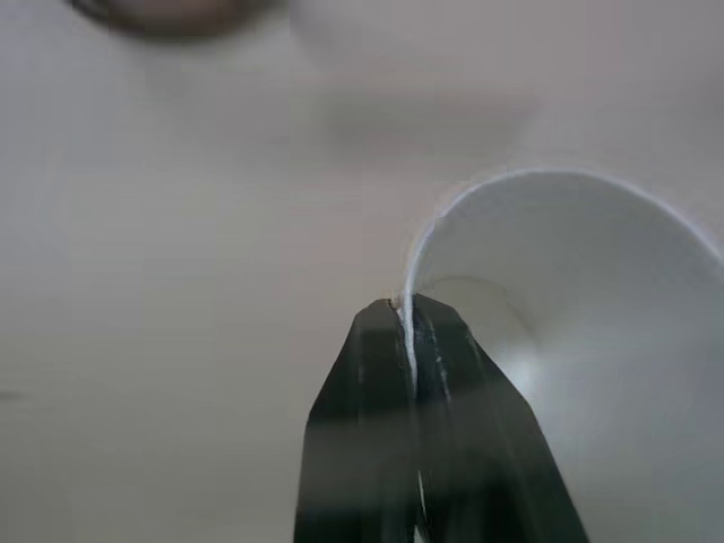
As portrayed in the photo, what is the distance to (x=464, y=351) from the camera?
6.9 centimetres

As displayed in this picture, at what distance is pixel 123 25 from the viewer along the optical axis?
0.174 m

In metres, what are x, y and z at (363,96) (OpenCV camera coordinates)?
(0.003, -0.074, 0.190)

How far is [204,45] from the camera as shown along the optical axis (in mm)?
180

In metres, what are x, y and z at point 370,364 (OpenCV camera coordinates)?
(0.002, 0.014, 0.069)

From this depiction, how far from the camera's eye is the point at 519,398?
65 millimetres

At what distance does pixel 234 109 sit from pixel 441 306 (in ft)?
0.451

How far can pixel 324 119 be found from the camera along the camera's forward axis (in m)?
0.186

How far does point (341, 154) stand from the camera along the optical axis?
0.607 feet

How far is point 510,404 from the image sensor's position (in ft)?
0.209

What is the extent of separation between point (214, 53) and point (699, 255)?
0.179m

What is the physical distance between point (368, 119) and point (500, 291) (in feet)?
0.301

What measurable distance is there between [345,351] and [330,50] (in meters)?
0.158

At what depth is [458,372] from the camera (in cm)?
6.6

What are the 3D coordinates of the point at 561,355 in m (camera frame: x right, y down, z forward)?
(0.067, 0.028, 0.144)

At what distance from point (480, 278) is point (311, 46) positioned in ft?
0.398

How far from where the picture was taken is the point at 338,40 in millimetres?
190

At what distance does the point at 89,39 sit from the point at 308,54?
0.085m
